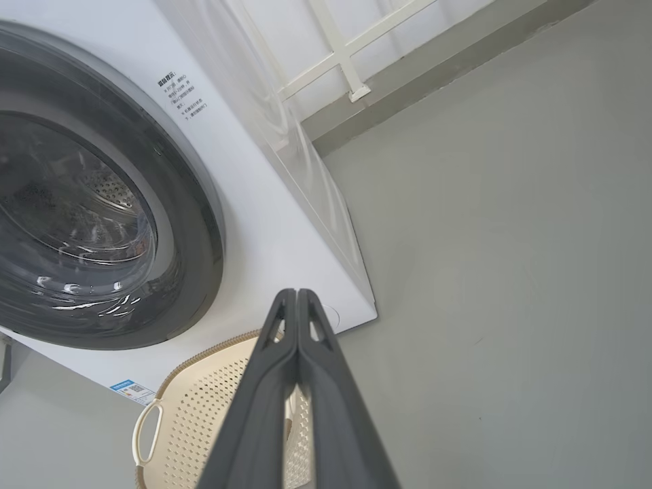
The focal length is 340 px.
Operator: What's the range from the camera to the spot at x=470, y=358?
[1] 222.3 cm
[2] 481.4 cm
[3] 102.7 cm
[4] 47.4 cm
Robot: 4
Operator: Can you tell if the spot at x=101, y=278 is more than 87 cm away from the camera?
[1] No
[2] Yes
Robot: 1
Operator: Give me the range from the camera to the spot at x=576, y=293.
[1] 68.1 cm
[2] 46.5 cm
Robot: 2
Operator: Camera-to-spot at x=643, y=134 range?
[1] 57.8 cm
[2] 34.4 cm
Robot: 1
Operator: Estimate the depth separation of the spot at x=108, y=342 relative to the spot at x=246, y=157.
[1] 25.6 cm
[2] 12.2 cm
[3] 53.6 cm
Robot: 2
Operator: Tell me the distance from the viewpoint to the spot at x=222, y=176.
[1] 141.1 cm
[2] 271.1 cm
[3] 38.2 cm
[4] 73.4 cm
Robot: 3
